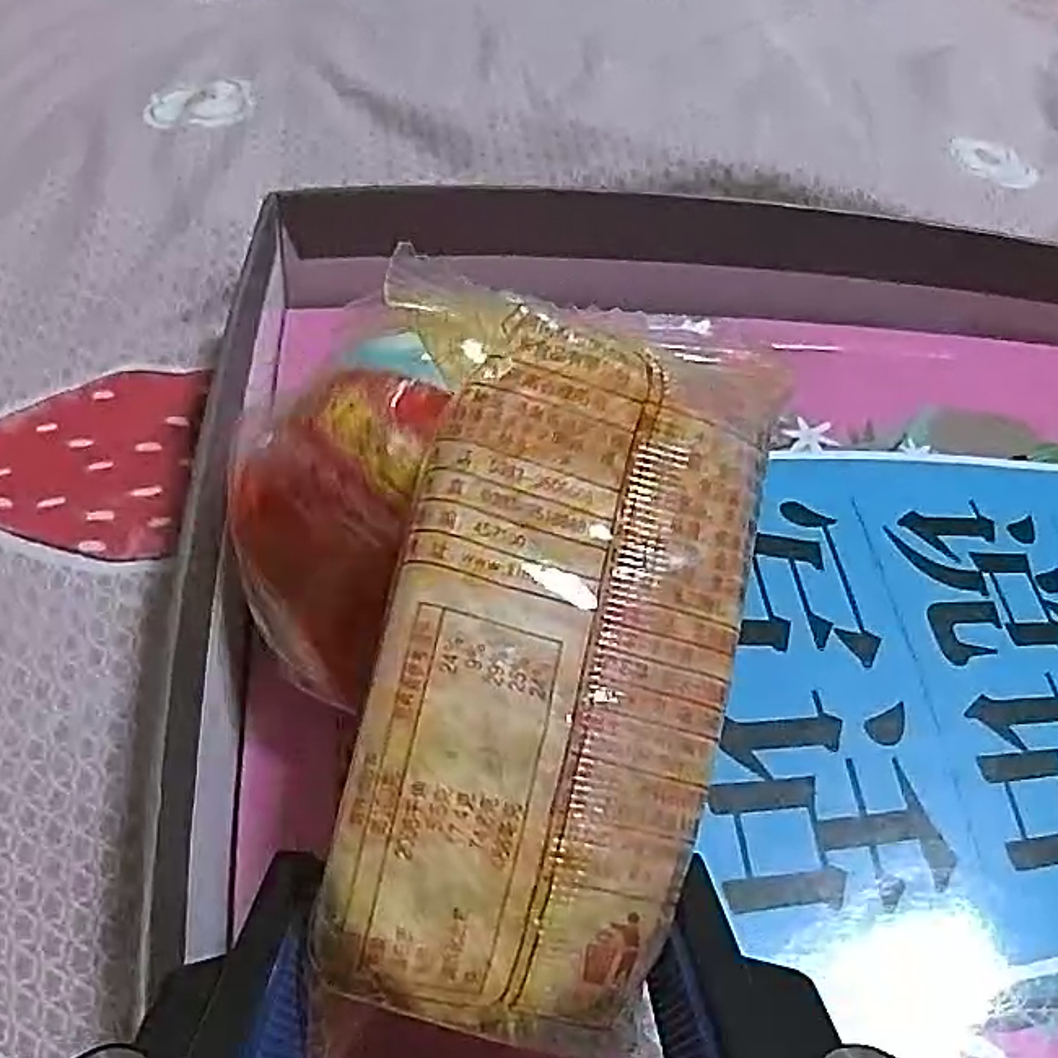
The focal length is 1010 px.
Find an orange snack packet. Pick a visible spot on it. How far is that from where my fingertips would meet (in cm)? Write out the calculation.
Where the fingertips would meet: pixel (495, 883), depth ~ 13.1 cm
Orange snack packet: pixel (547, 712), depth ~ 10.6 cm
Forward = object depth - fingertip depth = 10.6 - 13.1 = -2.5 cm
Right of the fingertips ~ 0.6 cm
Down from the fingertips ~ -2.5 cm
Straight-line distance = sqrt(forward**2 + right**2 + down**2) = sqrt((-2.5)**2 + 0.6**2 + (-2.5)**2) = 3.6 cm
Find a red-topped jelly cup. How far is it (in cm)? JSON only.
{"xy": [319, 516], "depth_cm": 13.3}
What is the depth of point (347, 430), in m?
0.133
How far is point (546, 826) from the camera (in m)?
0.103
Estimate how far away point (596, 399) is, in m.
0.112
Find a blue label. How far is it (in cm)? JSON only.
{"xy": [1036, 712], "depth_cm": 16.6}
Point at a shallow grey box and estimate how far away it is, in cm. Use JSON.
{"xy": [189, 647], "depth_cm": 13.7}
